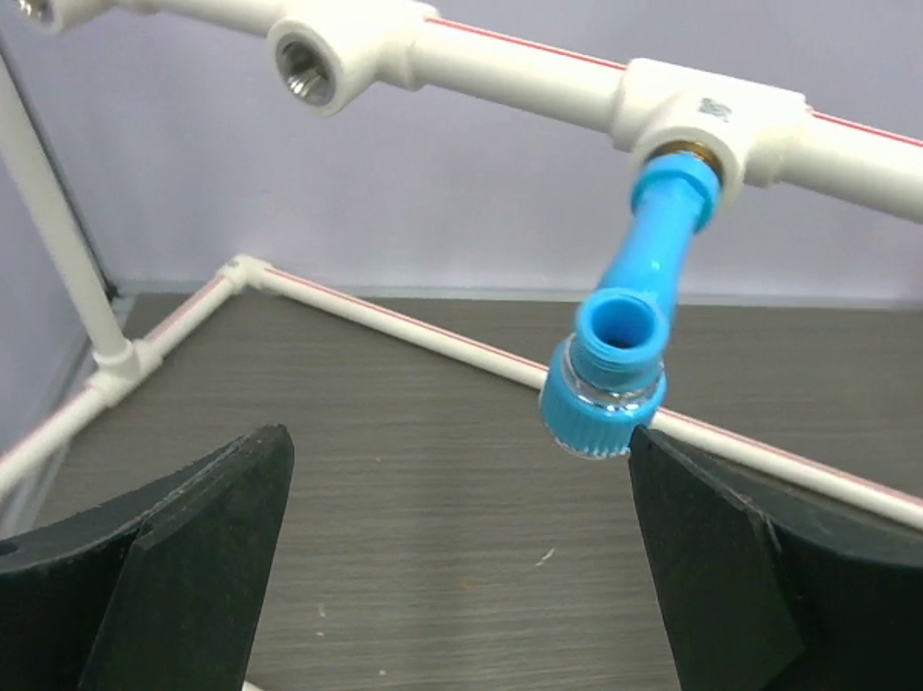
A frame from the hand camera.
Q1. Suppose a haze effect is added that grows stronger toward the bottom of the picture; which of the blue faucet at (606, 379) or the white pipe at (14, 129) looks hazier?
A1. the blue faucet

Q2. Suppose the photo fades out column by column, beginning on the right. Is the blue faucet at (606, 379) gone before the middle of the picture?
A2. yes

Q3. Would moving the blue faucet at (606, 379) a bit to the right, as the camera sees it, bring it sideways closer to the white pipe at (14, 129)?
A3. no

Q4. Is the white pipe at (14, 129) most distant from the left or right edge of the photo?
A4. right

